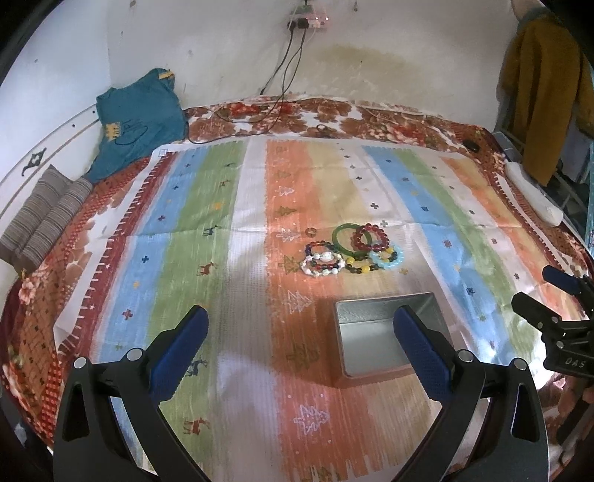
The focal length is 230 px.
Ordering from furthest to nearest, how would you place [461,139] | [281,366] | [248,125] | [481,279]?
[461,139], [248,125], [481,279], [281,366]

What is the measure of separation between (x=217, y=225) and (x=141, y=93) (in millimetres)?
874

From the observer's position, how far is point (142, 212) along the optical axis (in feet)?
1.437

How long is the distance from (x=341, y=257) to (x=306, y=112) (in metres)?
0.721

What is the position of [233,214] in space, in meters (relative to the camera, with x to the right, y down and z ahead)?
(-0.134, -0.060, 0.436)

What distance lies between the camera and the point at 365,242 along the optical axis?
1.330 feet

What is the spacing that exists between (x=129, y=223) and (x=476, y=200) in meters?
0.964

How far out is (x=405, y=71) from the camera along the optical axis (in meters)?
0.753

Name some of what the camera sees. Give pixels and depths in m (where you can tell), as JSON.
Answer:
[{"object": "floral bed", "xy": [334, 115], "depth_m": 0.819}, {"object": "small ring", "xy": [310, 233]}, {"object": "striped cloth", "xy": [241, 223], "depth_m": 0.420}, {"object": "white bottle", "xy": [535, 200]}, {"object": "striped cushion", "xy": [41, 215]}, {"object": "dark red bead bracelet", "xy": [371, 237]}]

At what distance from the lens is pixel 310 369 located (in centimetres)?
25.4

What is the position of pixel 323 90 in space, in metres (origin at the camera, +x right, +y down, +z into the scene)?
(0.103, -0.693, 0.854)

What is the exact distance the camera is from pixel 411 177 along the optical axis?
0.591 meters

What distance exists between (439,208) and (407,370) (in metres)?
0.437

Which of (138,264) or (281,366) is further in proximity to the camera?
(138,264)

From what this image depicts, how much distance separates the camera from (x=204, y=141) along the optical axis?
67.6cm

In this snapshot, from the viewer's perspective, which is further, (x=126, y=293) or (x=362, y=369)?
(x=126, y=293)

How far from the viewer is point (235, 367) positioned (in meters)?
0.243

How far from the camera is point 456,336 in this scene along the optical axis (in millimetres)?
269
